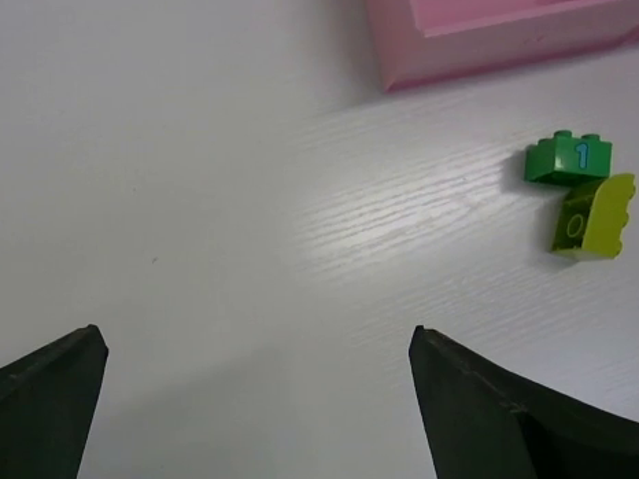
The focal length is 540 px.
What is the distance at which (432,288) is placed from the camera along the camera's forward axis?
0.313 meters

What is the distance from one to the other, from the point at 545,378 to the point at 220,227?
207mm

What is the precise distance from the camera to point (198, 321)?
294mm

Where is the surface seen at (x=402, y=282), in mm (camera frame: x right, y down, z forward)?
(47, 25, 311)

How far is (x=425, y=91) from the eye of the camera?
323mm

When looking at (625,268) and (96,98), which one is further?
(625,268)

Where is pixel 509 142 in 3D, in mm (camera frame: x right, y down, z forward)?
(110, -56, 326)

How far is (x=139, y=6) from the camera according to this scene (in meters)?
0.305

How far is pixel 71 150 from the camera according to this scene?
293 mm

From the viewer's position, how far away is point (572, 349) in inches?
12.61

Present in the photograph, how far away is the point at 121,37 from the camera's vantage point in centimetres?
30.2

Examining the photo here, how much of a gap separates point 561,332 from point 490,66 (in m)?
0.159

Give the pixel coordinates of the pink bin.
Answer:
[521,6]

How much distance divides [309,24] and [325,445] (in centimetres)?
24.0

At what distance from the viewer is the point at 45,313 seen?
28.4 centimetres

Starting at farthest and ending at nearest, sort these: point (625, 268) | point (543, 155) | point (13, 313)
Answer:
point (625, 268), point (543, 155), point (13, 313)

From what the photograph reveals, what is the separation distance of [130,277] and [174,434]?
0.297 ft

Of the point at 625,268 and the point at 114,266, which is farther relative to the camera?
the point at 625,268
